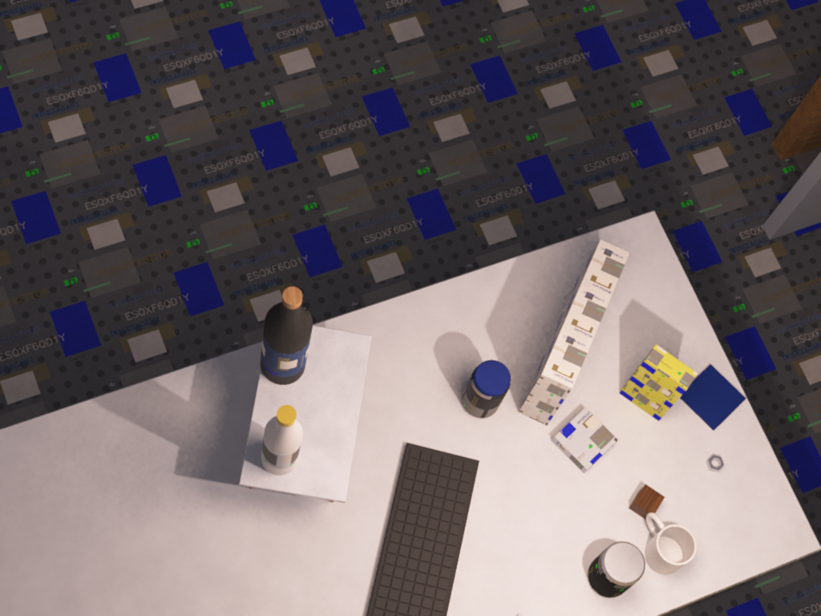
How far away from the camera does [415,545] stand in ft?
8.64

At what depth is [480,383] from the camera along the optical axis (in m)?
2.63

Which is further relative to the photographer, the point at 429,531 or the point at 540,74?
the point at 540,74

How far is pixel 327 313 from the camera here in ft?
12.44

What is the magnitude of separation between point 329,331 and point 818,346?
1719 millimetres

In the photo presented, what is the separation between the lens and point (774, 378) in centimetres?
387.4

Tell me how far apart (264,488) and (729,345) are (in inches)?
67.29

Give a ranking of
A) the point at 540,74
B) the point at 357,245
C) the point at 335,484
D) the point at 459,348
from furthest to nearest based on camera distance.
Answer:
the point at 540,74, the point at 357,245, the point at 459,348, the point at 335,484

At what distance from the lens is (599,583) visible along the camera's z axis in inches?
102.85

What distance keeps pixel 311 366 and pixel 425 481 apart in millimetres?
281

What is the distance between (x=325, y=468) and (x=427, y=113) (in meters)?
1.66

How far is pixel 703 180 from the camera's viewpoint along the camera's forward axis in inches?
159.75

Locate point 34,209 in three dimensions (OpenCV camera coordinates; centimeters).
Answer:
(-91.4, -23.8, 379.5)

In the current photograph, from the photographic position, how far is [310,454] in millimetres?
2571

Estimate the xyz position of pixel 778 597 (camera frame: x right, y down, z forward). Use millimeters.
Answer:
(864, 678, 3665)

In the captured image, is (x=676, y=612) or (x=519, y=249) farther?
(x=519, y=249)

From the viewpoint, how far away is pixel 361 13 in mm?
4118
